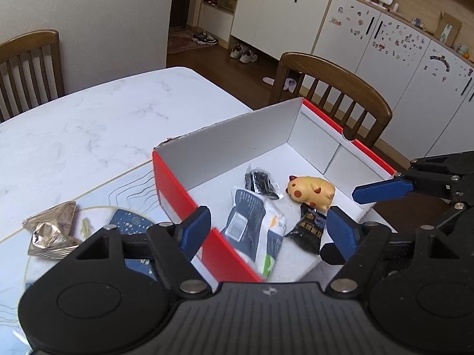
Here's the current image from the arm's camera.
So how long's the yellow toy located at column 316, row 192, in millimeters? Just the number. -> 72
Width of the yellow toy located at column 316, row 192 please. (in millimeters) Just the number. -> 42
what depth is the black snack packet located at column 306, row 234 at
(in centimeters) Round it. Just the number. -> 33
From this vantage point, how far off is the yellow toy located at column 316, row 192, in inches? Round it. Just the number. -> 15
